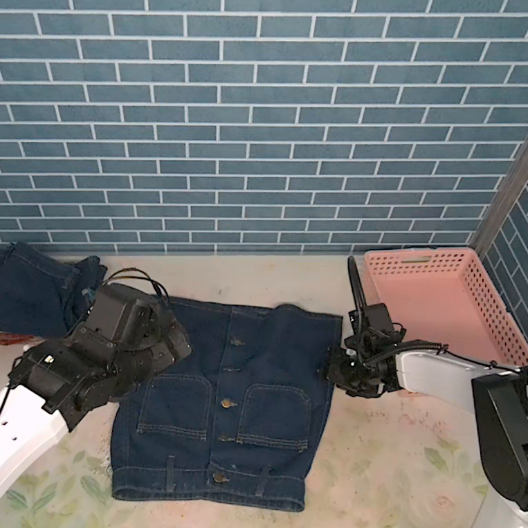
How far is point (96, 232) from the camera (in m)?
1.239
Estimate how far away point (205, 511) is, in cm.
85.4
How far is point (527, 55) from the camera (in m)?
0.915
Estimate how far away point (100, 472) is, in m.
0.895
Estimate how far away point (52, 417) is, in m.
0.477
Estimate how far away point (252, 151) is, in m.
1.060
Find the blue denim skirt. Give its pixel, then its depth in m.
(25, 291), 1.060 m
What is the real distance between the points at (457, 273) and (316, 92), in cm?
55.1
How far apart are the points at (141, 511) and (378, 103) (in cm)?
86.5
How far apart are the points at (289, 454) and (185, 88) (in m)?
0.699
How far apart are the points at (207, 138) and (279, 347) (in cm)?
45.0
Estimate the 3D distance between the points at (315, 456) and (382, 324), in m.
0.278
